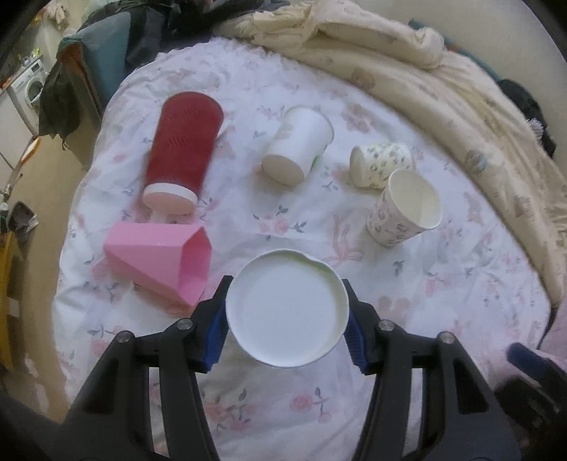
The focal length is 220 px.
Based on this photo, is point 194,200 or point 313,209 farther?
point 313,209

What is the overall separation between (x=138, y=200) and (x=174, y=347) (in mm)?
209

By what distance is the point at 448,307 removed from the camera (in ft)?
0.659

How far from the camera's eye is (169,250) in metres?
0.142

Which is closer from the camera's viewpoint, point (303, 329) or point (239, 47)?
point (303, 329)

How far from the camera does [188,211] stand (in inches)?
8.22

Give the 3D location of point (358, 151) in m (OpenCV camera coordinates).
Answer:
(0.090, -0.094, 0.248)

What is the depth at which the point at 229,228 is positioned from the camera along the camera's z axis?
22.1 cm

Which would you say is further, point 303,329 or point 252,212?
point 252,212

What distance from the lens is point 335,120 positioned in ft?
1.097

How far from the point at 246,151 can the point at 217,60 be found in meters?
0.349

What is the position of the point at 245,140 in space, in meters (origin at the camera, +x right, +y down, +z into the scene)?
(-0.055, -0.119, 0.279)

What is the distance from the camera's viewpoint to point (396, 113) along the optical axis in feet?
1.159

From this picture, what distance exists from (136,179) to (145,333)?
17.4 cm

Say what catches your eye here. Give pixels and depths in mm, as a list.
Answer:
- cream quilt (425, 71): 401 mm
- white paper cup (287, 312): 85 mm

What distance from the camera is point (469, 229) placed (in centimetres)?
25.1

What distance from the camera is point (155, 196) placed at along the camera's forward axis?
0.589 feet

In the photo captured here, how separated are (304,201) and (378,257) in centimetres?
10.6
